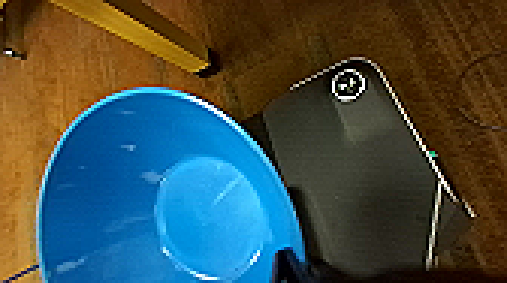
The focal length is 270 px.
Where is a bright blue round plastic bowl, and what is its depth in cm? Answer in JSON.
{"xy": [167, 212], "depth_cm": 20.8}
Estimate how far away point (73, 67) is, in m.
1.44
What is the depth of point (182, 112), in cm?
17.2
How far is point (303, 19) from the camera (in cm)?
82.8
